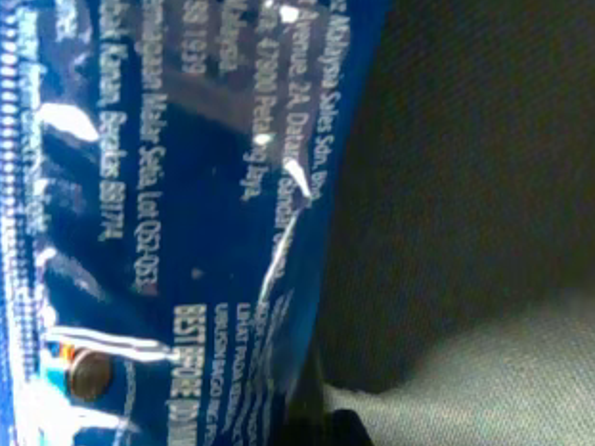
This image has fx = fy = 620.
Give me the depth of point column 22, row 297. 6.9 centimetres
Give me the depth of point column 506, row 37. 7.9 centimetres
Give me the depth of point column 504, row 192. 8.7 centimetres
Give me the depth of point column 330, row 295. 10.1 centimetres
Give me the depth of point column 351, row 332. 10.3 centimetres
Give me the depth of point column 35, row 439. 7.6 centimetres
